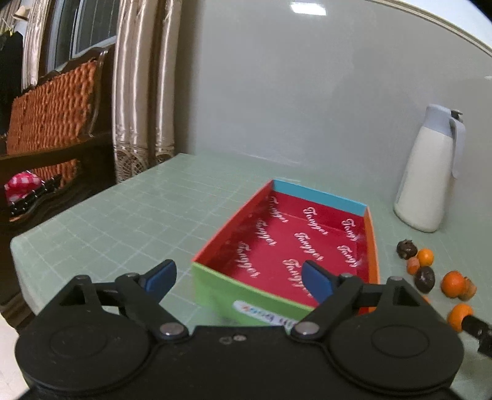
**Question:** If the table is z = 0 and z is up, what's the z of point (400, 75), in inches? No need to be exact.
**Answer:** 13

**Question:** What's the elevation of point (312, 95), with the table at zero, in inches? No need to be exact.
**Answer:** 8

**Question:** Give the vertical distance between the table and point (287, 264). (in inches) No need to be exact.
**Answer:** 0

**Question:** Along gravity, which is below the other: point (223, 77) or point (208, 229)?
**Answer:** point (208, 229)

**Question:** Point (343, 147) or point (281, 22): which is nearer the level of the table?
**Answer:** point (343, 147)

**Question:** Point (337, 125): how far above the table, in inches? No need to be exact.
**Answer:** 6

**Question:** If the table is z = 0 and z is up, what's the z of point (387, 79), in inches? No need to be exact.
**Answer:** 12

